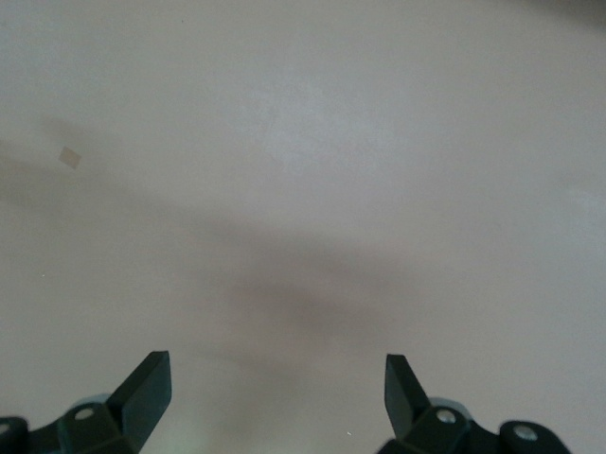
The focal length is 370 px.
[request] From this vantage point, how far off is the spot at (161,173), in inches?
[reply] 21.6 in
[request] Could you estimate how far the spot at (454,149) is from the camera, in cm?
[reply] 53.4 cm
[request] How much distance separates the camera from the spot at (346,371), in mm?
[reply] 590 mm
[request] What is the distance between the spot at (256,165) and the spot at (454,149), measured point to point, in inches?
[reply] 11.5 in
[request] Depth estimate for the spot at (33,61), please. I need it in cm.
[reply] 52.8 cm
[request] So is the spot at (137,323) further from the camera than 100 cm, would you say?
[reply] no
